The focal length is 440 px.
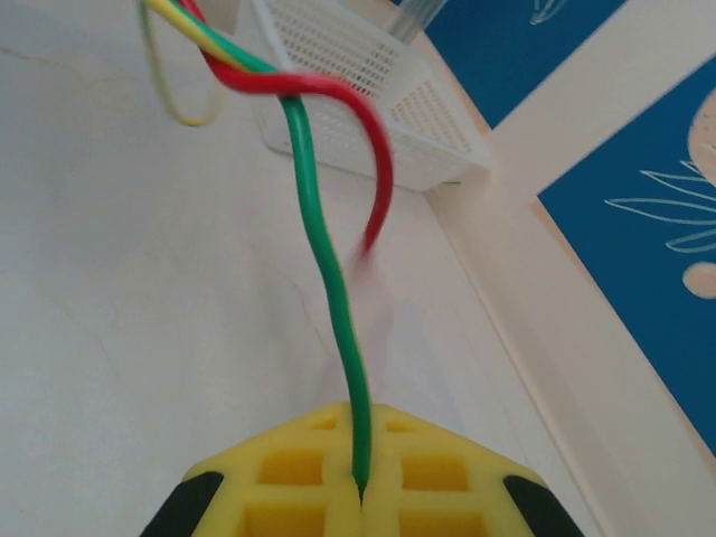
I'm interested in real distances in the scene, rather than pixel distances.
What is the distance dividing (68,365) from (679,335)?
0.531m

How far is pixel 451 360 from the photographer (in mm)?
468

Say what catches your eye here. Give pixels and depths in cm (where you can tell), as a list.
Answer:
- bench (113,337): 26.9 cm
- green cable (326,257)

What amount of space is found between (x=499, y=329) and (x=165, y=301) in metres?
0.438

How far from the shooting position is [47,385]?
234 millimetres

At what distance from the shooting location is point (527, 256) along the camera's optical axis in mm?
573

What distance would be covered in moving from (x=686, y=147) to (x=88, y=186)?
0.560 metres

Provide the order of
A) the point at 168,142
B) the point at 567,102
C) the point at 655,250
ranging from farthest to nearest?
the point at 567,102
the point at 655,250
the point at 168,142

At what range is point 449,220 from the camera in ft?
2.179

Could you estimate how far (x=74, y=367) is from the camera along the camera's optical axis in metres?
0.247

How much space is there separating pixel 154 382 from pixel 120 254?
9.6cm

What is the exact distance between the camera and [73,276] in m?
0.275

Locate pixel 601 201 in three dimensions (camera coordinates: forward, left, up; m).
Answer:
(0.511, -0.287, 0.078)

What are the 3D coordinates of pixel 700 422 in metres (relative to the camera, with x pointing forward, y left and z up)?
(0.427, -0.338, -0.151)

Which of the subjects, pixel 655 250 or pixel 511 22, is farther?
pixel 511 22

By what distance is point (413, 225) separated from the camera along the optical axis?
0.593 meters

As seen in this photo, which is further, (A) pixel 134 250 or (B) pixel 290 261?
(B) pixel 290 261

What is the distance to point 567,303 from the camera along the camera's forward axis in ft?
1.737
